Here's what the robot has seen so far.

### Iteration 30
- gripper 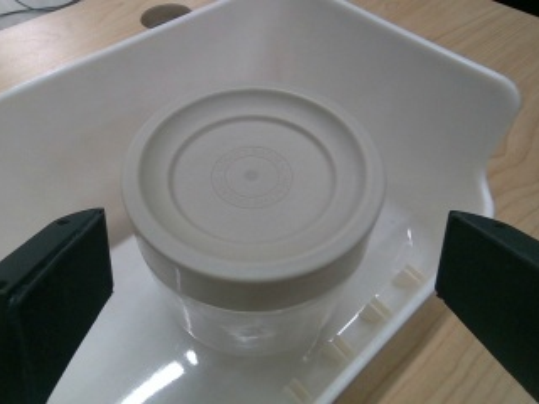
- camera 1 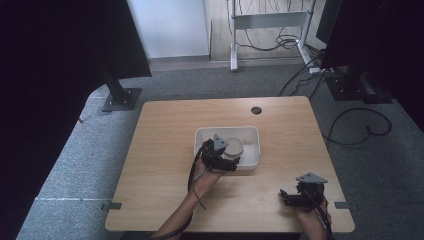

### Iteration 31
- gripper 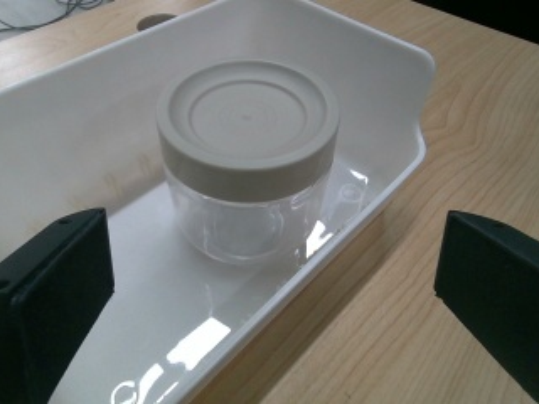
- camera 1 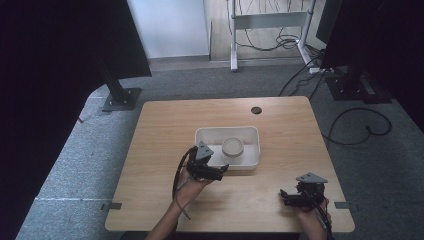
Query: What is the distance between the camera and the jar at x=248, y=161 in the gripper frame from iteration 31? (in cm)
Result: 13.5
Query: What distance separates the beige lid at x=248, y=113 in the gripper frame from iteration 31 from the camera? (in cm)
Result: 16.1
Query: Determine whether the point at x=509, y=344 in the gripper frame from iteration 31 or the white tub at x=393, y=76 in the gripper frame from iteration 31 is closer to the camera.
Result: point at x=509, y=344 in the gripper frame from iteration 31
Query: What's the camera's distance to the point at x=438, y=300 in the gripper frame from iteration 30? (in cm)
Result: 18.4
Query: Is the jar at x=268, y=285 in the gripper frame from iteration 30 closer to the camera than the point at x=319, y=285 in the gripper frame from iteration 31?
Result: yep
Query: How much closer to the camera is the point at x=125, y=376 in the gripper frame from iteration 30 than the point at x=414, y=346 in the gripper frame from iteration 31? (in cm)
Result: 3.3
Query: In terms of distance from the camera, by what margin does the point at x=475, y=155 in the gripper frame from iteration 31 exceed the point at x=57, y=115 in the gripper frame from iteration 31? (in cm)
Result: 10.5
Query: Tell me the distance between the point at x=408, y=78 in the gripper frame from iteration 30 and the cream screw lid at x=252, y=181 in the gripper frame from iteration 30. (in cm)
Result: 9.8
